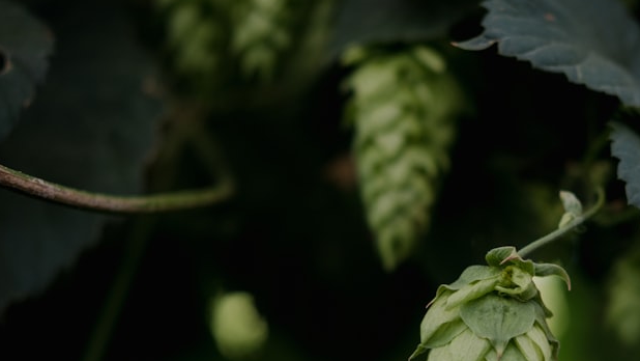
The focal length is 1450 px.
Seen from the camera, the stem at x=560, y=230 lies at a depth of 231 mm.
